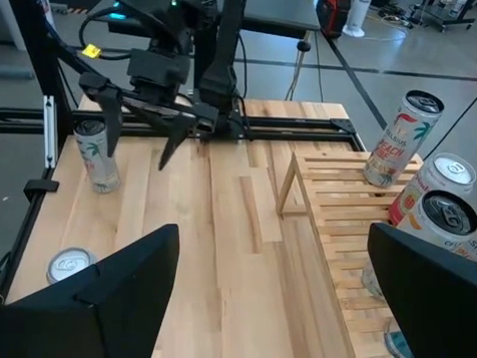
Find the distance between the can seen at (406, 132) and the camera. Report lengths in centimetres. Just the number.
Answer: 46.5
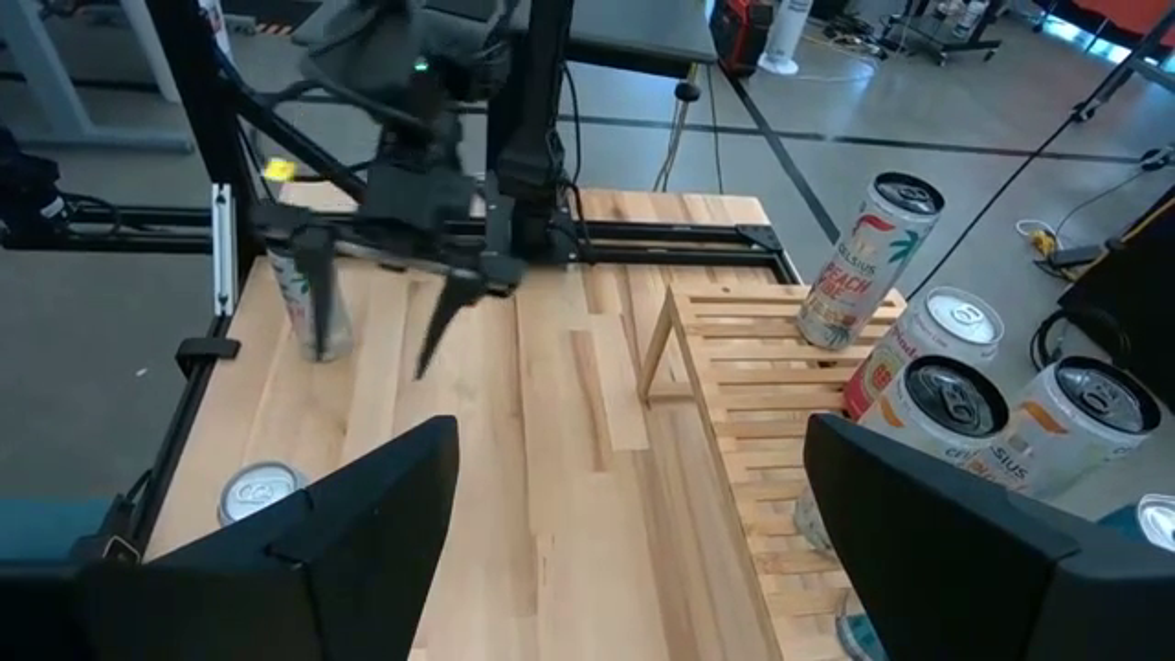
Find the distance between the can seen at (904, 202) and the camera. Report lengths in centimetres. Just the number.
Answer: 44.7
